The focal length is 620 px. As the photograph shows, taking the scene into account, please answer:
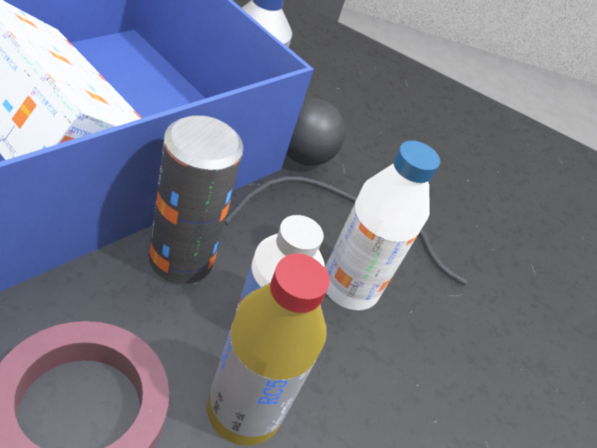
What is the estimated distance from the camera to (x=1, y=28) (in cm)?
46.5

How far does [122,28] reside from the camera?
0.694m

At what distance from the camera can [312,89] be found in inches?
28.60

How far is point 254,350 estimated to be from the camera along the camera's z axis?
0.342 m

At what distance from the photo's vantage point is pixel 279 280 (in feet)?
1.053

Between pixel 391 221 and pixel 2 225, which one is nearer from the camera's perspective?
pixel 2 225

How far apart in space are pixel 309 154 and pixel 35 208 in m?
0.265

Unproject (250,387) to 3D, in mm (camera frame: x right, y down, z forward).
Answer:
(-29, 96, 364)

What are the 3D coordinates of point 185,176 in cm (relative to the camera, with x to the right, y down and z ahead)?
(-7.4, -3.1, 40.6)

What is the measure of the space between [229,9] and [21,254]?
0.959ft

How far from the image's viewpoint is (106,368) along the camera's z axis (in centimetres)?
43.0

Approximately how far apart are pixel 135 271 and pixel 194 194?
111 millimetres

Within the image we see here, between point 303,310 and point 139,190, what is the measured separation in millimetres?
212

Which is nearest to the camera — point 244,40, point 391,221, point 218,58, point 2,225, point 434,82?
point 2,225

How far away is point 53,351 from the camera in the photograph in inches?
15.99

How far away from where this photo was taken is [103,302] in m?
0.464
